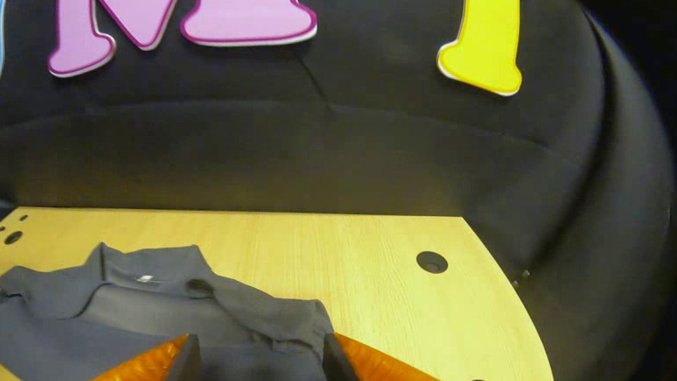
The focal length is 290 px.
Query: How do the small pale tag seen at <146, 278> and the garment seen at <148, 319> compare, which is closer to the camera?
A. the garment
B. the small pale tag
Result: A
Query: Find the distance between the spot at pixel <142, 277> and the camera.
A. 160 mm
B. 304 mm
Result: B
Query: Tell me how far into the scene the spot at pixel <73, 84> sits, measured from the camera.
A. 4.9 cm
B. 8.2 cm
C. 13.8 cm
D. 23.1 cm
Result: D
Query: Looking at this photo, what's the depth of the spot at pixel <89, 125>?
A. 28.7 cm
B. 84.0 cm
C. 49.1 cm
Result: A
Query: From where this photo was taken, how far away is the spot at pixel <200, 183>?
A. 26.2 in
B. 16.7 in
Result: B
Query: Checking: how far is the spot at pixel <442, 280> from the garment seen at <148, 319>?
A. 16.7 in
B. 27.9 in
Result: A
